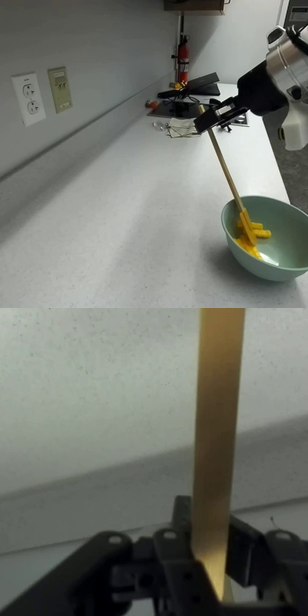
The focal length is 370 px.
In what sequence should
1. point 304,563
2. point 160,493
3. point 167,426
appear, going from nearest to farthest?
1. point 304,563
2. point 167,426
3. point 160,493

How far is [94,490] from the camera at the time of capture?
2.139ft

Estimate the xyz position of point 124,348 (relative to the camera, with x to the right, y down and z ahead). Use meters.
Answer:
(-0.030, -0.112, 0.368)

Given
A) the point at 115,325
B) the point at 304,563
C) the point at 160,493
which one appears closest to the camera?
the point at 304,563

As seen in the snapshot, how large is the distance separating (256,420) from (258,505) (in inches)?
4.94

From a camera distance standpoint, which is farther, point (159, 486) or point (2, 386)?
point (159, 486)

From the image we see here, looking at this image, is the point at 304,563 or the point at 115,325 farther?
the point at 115,325

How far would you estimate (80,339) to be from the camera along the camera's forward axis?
0.35 metres

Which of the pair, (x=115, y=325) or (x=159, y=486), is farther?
(x=159, y=486)

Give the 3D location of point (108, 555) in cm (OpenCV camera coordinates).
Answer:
(-1.4, 2.9, 11.2)

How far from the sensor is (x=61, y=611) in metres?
0.09

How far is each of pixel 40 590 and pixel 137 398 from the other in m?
0.37

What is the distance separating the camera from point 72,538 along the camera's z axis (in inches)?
25.58

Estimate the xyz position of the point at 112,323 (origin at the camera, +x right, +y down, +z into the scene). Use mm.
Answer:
(-38, -126, 337)

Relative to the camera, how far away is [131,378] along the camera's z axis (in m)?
0.41

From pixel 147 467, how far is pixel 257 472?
172 mm

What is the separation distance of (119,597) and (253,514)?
469mm

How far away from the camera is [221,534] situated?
0.429 ft

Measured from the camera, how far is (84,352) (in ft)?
1.20

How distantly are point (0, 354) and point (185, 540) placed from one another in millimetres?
309

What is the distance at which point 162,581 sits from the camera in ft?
0.34

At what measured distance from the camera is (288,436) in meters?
0.56

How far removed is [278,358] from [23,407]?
29.4 cm
